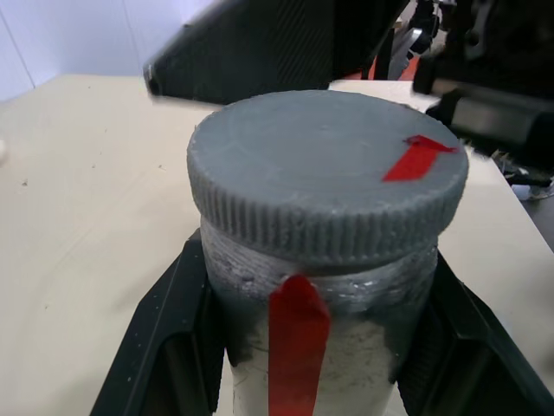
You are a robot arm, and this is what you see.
### I need the actual distance from the jar near <346, 347> to the surface at <475, 305>, not the on-screen one. In cm, please.
About 2.6 cm, straight-line.

### Identify whichever of the jar near <346, 347> and the surface at <493, 78> lies farther from the camera.
The surface at <493, 78> lies farther out.

### quick q: the surface at <470, 63> under 20 cm from the cam? Return a boolean.
True

### Determine whether the surface at <289, 56> is positioned at a distance of less than 5.4 cm from the camera. Return a boolean.
False

### Depth to the surface at <383, 113>, please. In cm, please.
Looks like 7.3 cm.

### How distant is the surface at <493, 78> from the surface at <470, 63> in cm?
It's about 0.8 cm.

### Give the 3D distance separating the surface at <383, 113> and the surface at <434, 295>. In cm, please.
About 3.9 cm, straight-line.

### please estimate depth for the surface at <475, 305>
In cm, please.
Depth: 6.3 cm.

